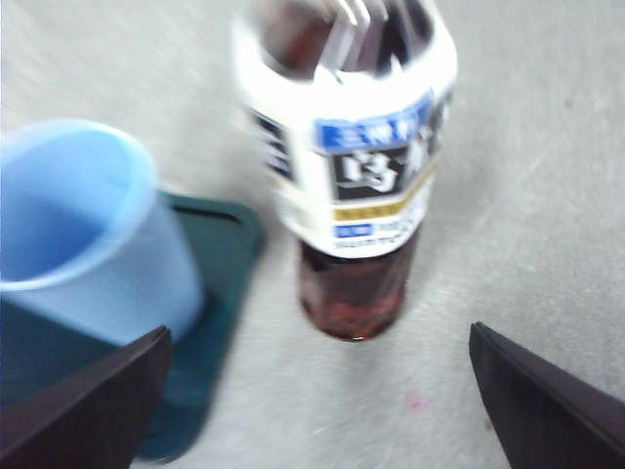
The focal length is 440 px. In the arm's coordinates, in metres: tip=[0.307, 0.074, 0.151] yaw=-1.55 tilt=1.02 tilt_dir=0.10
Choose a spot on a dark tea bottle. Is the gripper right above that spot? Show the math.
Dark tea bottle: at (353, 166)
Where the gripper would land: (353, 443)
Gap right in the image ≈ 0.011 m
Gap up in the image ≈ 0.040 m
Image right, in the arm's axes = (cos(yaw), sin(yaw)) = (cos(-1.55), sin(-1.55)) = (0.021, -1.000)
Image up, in the arm's axes = (-sin(yaw), cos(yaw)) = (1.000, 0.021)
Move = gap right * image right + gap up * image up = 0.011 * (0.021, -1.000) + 0.040 * (1.000, 0.021) = (0.040, -0.010) m
Goal = tip + move = (0.307, 0.074) + (0.040, -0.010) = (0.347, 0.064) m
Distance to move = sqrt(0.040^2 + (-0.010)^2) = 0.041 m
Lined up (within 0.02 m)? 0.041 >= 0.02, so no
